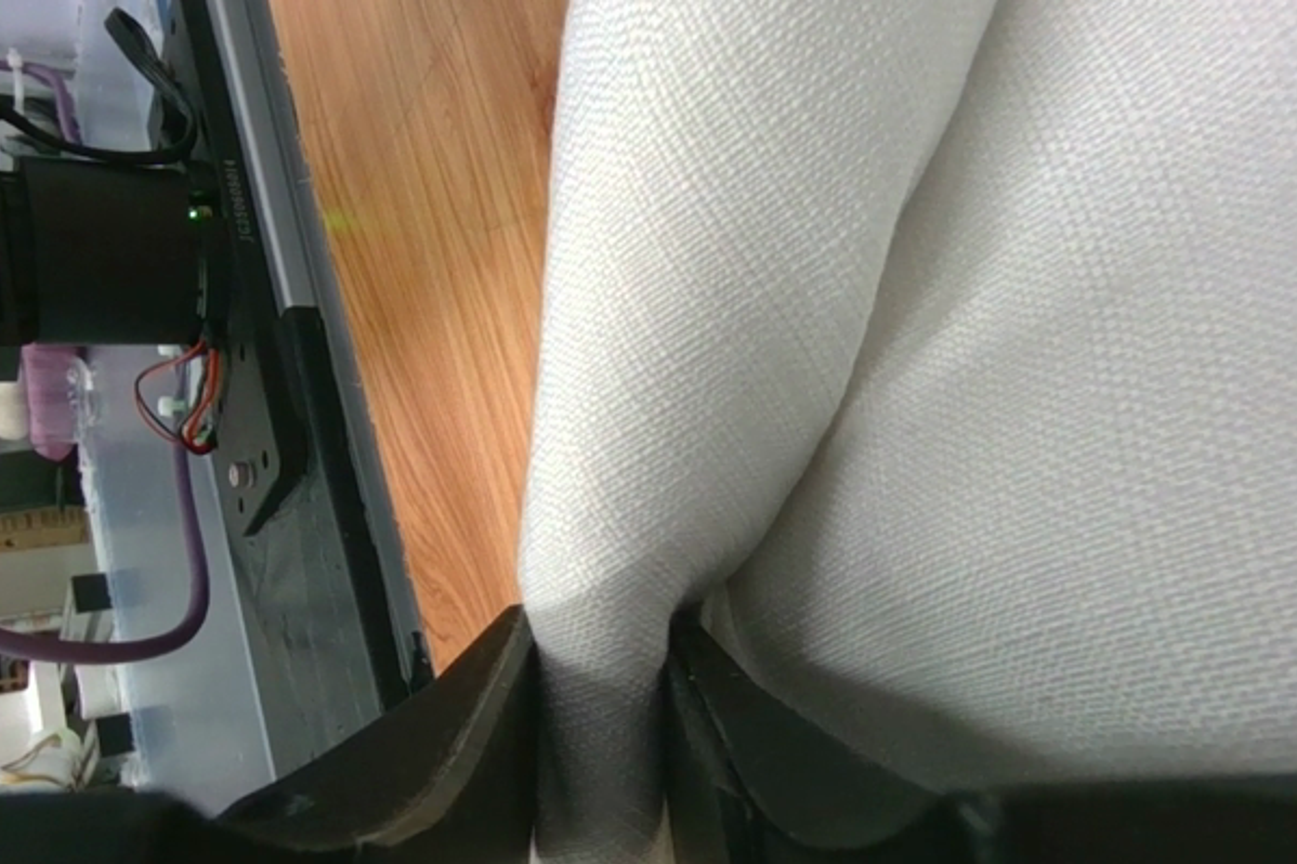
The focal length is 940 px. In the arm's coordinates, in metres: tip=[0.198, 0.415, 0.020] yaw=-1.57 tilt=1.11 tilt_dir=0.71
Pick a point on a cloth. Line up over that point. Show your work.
Cloth: at (600, 672)
Spot straight below the gripper: (664, 613)
Offset right in the image ~ 0.021 m, after correcting for the viewing angle (in raw pixels, the point is left of the landing spot)
Offset up in the image ~ 0.000 m
Image right, in the arm's axes = (cos(yaw), sin(yaw)) = (cos(-1.57), sin(-1.57)) = (0.001, -1.000)
Image up, in the arm's axes = (-sin(yaw), cos(yaw)) = (1.000, 0.001)
Move = offset right * image right + offset up * image up = 0.021 * (0.001, -1.000) + 0.000 * (1.000, 0.001) = (0.000, -0.021) m
Goal = tip + move = (0.198, 0.415) + (0.000, -0.021) = (0.198, 0.394) m
Length of the move = sqrt(0.000**2 + (-0.021)**2) = 0.021 m
Lined up already (within 0.02 m)? 0.021 >= 0.02, so no
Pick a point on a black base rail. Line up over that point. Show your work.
Black base rail: at (299, 410)
Spot straight below the gripper: (664, 613)
Offset right in the image ~ -0.186 m
Offset up in the image ~ 0.032 m
Image right, in the arm's axes = (cos(yaw), sin(yaw)) = (cos(-1.57), sin(-1.57)) = (0.001, -1.000)
Image up, in the arm's axes = (-sin(yaw), cos(yaw)) = (1.000, 0.001)
Move = offset right * image right + offset up * image up = -0.186 * (0.001, -1.000) + 0.032 * (1.000, 0.001) = (0.032, 0.186) m
Goal = tip + move = (0.198, 0.415) + (0.032, 0.186) = (0.230, 0.601) m
Length of the move = sqrt(0.032**2 + 0.186**2) = 0.189 m
Lined up already (within 0.02 m)? 0.189 >= 0.02, so no
